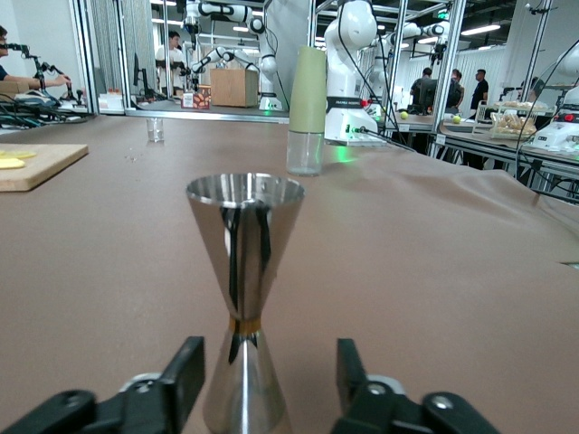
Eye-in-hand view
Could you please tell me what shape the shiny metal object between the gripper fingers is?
It is shaped like an hourglass, with two cones joined at a narrow waist.
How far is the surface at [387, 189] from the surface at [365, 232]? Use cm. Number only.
23.4
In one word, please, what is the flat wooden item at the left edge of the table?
Board
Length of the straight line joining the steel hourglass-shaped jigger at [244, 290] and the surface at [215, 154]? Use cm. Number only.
78.5
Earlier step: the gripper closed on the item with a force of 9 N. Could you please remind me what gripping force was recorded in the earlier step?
It was 9 N.
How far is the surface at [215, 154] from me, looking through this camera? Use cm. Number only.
87.5
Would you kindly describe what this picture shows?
A gripper's two black fingers sit on either side of a steel jigger on a brown-covered table, with a green-topped bottle, a small glass and a cutting board farther back, and white robot arms and people in the background.
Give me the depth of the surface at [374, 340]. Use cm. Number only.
23.5
